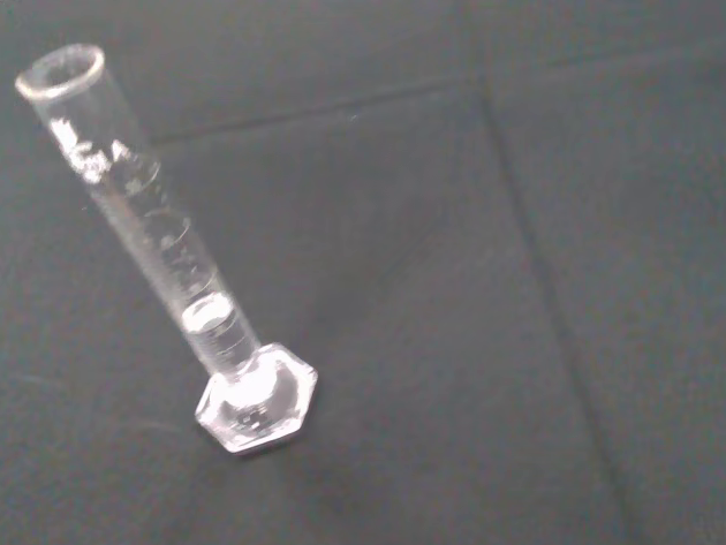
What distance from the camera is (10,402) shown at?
39.7 centimetres

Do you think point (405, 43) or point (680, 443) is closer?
point (680, 443)

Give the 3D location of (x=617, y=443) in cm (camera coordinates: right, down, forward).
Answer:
(11.2, 7.5, 31.2)

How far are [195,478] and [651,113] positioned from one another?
0.35m

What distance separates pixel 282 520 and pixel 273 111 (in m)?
0.33

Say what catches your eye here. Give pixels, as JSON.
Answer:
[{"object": "tall clear graduated cylinder", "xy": [169, 249]}]

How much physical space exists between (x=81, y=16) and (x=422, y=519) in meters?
0.64

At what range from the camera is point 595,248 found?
0.39 meters

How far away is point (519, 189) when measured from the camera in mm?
434

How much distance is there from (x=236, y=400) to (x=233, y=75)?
0.34m

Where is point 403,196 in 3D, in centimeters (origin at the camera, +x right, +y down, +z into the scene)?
(2.6, -4.9, 45.0)

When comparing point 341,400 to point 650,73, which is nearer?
point 341,400

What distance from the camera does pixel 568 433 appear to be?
1.049ft

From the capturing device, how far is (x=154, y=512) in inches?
13.15

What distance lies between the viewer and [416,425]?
33.7cm

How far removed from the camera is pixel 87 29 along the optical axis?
0.70m

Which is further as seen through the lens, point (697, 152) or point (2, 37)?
point (2, 37)

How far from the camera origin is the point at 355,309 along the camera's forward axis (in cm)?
39.4
